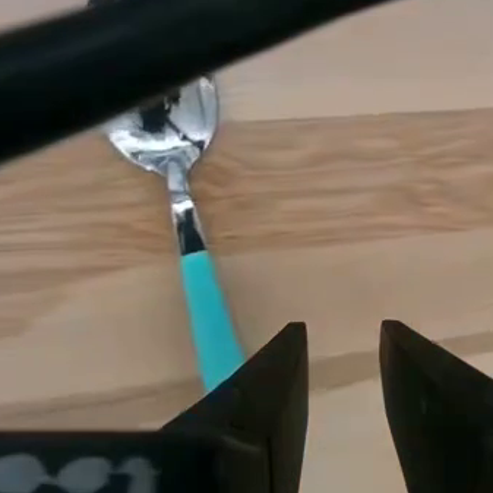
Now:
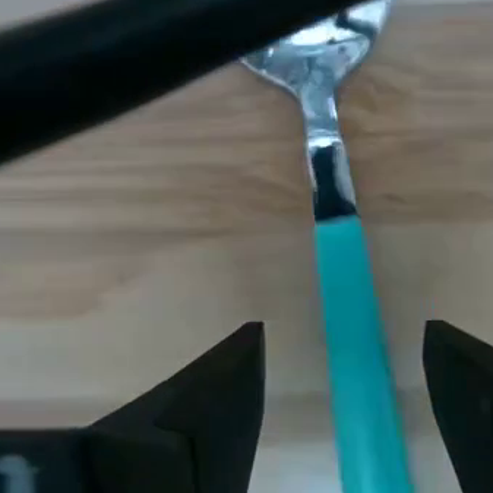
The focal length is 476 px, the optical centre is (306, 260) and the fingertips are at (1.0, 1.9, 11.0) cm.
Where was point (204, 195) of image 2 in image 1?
[103, 243]
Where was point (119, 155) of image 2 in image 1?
[36, 218]
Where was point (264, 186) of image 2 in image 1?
[146, 235]
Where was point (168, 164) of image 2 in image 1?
[75, 223]
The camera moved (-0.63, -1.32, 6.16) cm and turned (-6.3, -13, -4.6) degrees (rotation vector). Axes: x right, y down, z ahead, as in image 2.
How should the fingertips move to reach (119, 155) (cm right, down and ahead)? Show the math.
Match in image 1: (36, 218)
Lens distortion: small
Corrected for the turn = (36, 218) rotated by (6.3, 13, 4.6) degrees = (167, 155)
Disparity in x = 167 − 119 = 48 px
Pixels from centre = 167 − 306 = -139 px
Depth = (focal length × move right − pixels from centre × move ahead) / disparity = (476 × (-0.63) − (-139) × 6.16) / 48 = (-299.88 − (-856.24)) / 48 = 556.36 / 48 = 11.6 cm
Right of the camera = (x − centre x) × depth / focal length = (119 − 306) × 11.6 / 476 = -4.6 cm
Down from the camera = (y − centre y) × depth / focal length = (155 − 260) × 11.6 / 476 = -2.6 cm
From the fingertips = (right, down, depth) − fingertips = (-4.6, -2.6, 11.6) − (1.0, 1.9, 11.0) = (-5.6, -4.5, 0.6) cm
Would closing now pinch that exact spot? no
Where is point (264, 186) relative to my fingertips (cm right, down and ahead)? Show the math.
Match in image 1: (146, 235)
Lens distortion: small
Corrected for the turn = (146, 235) rotated by (6.3, 13, 4.6) degrees = (263, 176)
Disparity in y = 176 − 186 = -10 px
Pixels from centre = 176 − 260 = -84 px
Depth = (focal length × move down − pixels from centre × move ahead) / disparity = (476 × (-1.32) − (-84) × 6.16) / (-10) = (-628.32 − (-517.44)) / (-10) = -110.88 / (-10) = 11.1 cm
Right of the camera = (x − centre x) × depth / focal length = (264 − 306) × 11.1 / 476 = -1.0 cm
Down from the camera = (y − centre y) × depth / focal length = (186 − 260) × 11.1 / 476 = -1.7 cm
From the fingertips = (right, down, depth) − fingertips = (-1.0, -1.7, 11.1) − (1.0, 1.9, 11.0) = (-2.0, -3.6, 0.1) cm
Would closing now pinch that exact spot? no
